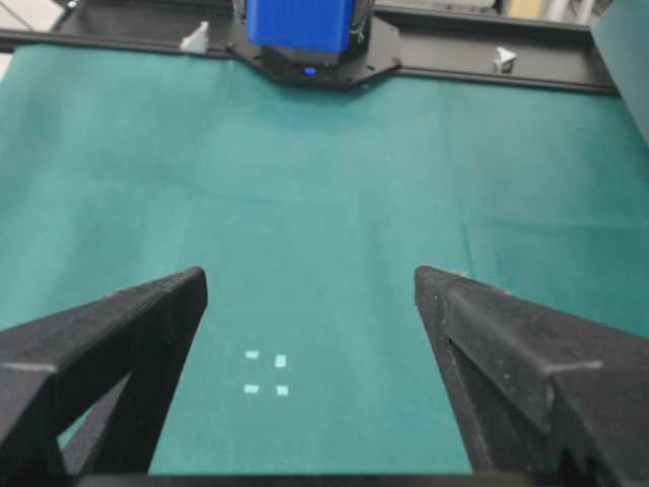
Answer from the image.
[INFO] the black frame rail located at (487, 71) distance to camera: 0.739 meters
[INFO] the point at (407, 455) distance from the point at (236, 424): 0.106 meters
